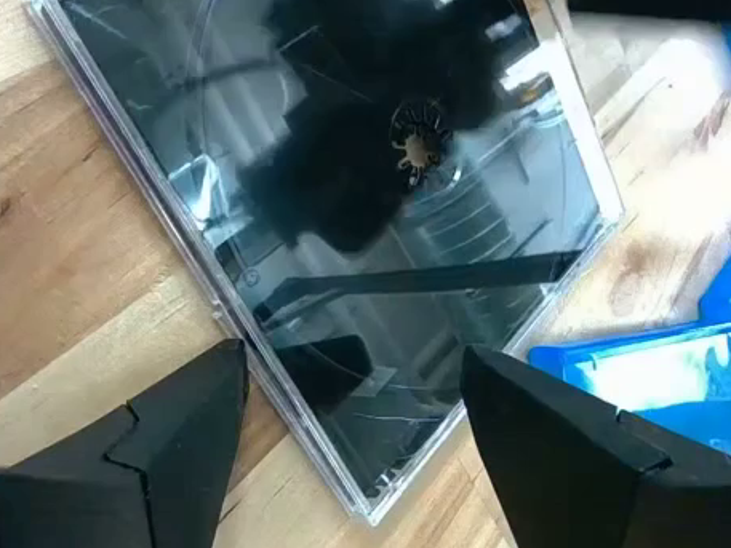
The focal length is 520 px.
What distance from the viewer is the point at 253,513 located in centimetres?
11.1

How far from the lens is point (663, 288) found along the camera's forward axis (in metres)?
0.236

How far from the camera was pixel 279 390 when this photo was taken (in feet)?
0.374

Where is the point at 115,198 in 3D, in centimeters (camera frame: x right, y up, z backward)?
(-4.8, 1.4, -9.5)

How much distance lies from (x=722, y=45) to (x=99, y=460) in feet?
1.149

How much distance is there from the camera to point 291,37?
118mm

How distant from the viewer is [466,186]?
154 millimetres

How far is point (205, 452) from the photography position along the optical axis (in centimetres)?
7.7

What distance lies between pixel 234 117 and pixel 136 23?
26 millimetres

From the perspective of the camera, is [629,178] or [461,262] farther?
[629,178]

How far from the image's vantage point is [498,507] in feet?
0.525

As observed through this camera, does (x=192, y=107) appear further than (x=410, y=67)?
No

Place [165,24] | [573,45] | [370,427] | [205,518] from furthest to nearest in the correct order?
[573,45]
[370,427]
[165,24]
[205,518]

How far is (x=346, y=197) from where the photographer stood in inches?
4.97

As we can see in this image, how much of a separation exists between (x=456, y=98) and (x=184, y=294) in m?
0.097

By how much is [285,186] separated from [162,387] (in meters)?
0.055

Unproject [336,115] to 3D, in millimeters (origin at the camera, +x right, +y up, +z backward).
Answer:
(-7, 38, -125)
